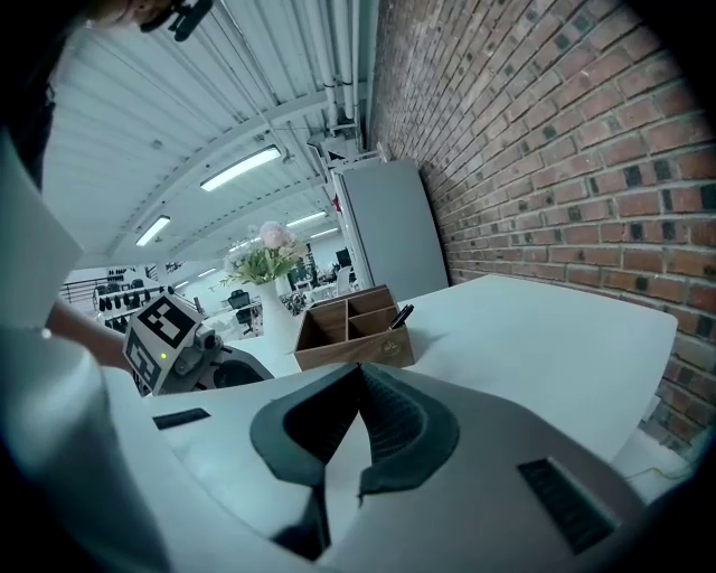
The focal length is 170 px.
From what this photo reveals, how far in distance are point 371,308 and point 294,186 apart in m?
4.08

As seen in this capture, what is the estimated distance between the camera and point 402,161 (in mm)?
971

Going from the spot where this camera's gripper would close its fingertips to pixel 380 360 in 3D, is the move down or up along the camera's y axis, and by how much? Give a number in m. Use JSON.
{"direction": "down", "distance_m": 0.076}

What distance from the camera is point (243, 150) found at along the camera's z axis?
181.3cm

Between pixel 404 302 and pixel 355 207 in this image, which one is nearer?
pixel 404 302

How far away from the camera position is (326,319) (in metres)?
0.36

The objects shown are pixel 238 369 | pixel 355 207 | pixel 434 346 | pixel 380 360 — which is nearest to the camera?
pixel 238 369

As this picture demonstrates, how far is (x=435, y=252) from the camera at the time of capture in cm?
104.1

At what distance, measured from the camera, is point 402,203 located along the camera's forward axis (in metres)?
1.00

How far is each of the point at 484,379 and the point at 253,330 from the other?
4.23m

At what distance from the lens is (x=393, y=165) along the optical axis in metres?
0.97

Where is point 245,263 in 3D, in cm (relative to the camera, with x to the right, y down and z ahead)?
(-28.6, -4.5, 38.0)

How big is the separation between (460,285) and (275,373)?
63.2cm

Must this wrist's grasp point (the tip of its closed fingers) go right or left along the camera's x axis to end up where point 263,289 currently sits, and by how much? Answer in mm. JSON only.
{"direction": "left", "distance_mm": 250}

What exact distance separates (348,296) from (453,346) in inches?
9.87

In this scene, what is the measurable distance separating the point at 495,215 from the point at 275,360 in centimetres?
94.6

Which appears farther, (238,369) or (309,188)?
(309,188)

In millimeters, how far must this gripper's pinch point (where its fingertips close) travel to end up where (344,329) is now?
265

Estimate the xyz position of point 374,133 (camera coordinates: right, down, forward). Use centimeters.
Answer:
(18.1, -178.5, 166.8)

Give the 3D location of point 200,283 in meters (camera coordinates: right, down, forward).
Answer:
(-4.603, 0.070, 3.879)

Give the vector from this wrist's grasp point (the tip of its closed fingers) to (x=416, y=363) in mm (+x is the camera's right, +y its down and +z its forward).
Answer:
(104, 85, 154)

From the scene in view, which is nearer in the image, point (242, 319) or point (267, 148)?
point (267, 148)

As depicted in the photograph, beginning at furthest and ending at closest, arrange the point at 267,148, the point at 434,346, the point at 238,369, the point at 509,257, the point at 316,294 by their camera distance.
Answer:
the point at 316,294
the point at 267,148
the point at 509,257
the point at 434,346
the point at 238,369

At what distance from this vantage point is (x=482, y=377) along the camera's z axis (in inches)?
7.06

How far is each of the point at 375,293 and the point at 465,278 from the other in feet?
2.83

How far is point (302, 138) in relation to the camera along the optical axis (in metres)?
2.02

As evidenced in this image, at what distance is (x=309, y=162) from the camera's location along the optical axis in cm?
274.5
